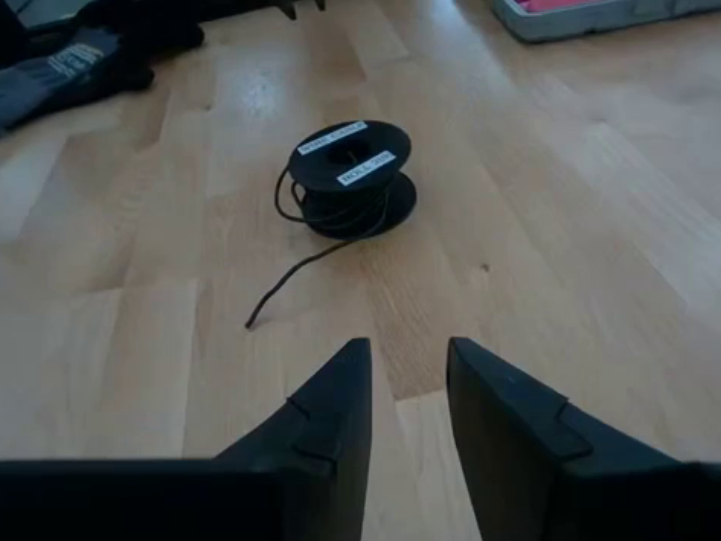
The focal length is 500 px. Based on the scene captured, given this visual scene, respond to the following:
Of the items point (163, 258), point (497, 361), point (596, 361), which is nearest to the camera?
point (497, 361)

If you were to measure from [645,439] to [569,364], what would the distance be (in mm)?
37

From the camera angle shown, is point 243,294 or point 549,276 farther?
point 243,294

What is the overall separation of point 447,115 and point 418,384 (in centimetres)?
21.7

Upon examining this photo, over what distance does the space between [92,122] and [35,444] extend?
0.32 meters

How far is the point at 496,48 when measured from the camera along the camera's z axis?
413 mm

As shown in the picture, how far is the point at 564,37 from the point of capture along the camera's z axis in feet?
1.32

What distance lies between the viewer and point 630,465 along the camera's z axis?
2.15 inches

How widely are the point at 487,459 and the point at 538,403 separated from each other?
14mm

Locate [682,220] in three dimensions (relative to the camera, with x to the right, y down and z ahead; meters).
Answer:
(0.159, -0.025, 0.242)

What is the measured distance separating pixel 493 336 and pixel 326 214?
0.11 meters

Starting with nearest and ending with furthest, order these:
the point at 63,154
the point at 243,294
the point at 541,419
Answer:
the point at 541,419, the point at 243,294, the point at 63,154

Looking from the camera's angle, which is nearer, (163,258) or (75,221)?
(163,258)

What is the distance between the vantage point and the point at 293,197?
0.30m

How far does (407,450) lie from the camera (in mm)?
182

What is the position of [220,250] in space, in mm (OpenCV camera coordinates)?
(-79, -11, 281)

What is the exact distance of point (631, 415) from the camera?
0.583 ft

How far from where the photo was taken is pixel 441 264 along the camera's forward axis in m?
0.25

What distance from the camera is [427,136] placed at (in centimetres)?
33.2

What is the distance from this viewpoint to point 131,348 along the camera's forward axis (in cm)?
23.9

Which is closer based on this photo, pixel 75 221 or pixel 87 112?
pixel 75 221

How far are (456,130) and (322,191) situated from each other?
0.13 metres

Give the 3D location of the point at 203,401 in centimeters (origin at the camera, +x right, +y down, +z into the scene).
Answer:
(-6.7, 5.6, 21.0)
